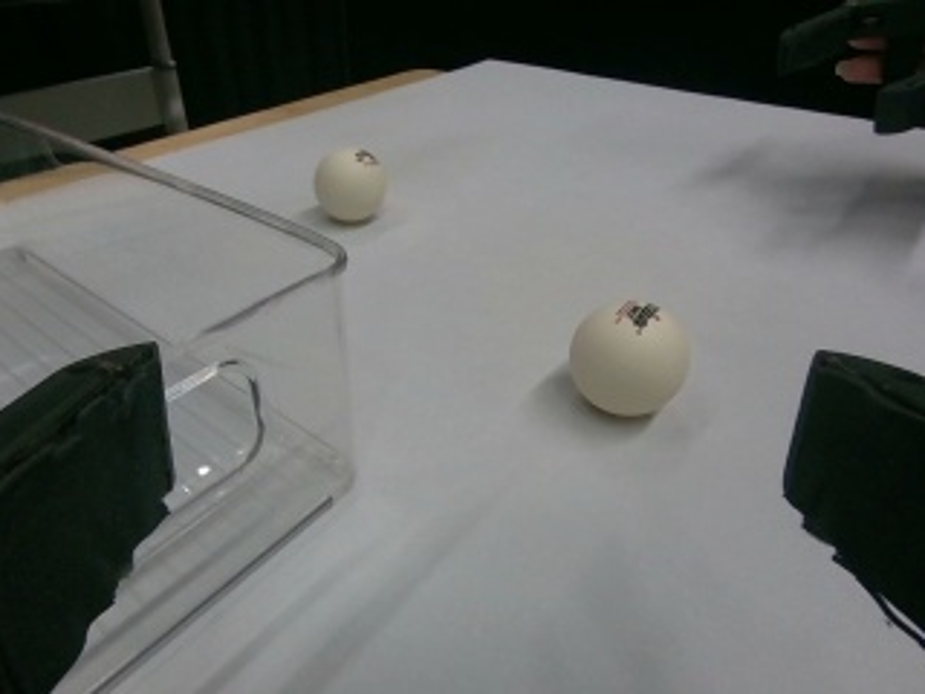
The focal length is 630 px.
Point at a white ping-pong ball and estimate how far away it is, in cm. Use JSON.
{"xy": [628, 354], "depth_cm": 20.1}
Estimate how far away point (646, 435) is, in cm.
21.5
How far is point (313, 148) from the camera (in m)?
0.461
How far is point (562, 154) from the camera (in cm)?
44.9
